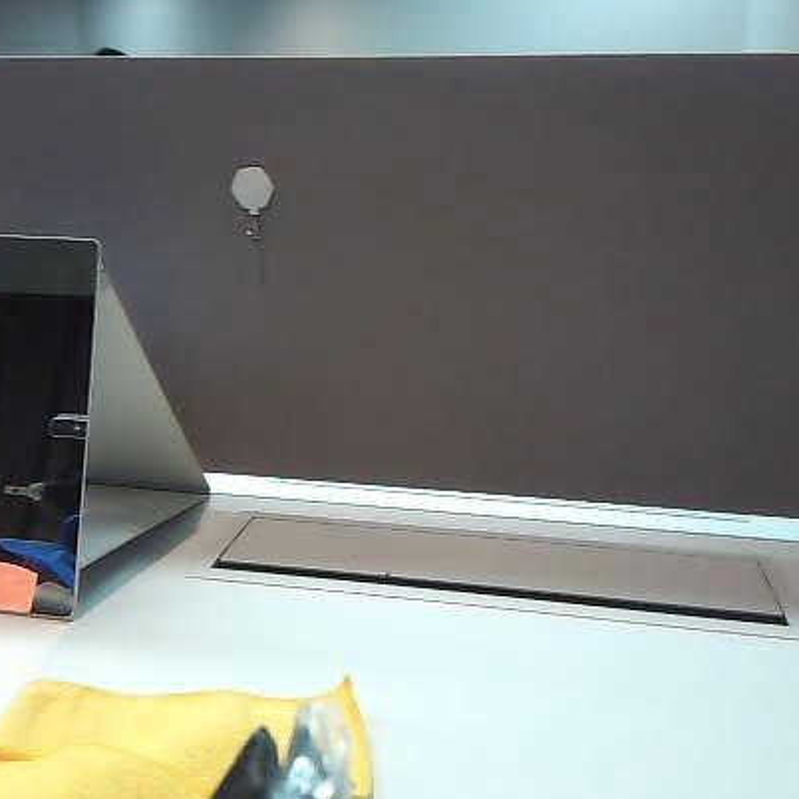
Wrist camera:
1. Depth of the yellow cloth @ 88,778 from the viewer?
36.6 cm
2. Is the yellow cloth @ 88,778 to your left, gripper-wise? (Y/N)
Y
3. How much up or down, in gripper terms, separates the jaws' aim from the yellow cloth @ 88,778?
24.2 cm down
